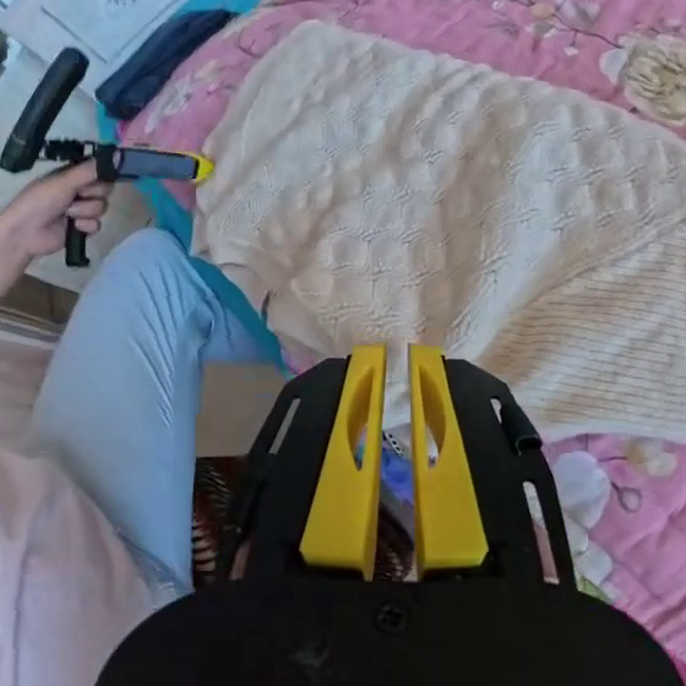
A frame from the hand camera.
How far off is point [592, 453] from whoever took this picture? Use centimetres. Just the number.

16.0

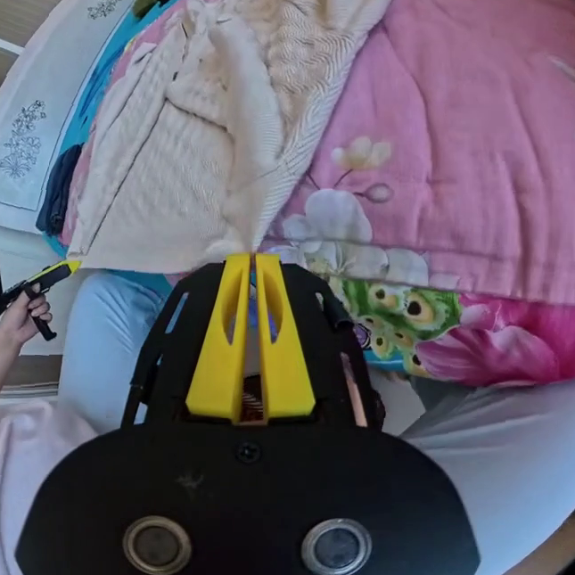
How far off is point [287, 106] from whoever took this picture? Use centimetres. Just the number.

16.5

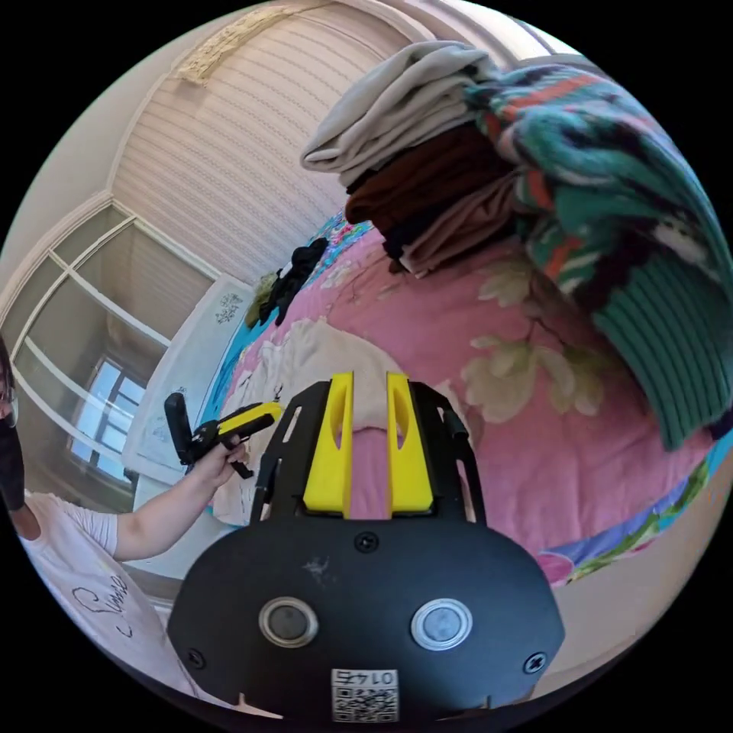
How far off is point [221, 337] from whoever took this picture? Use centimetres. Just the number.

155.9

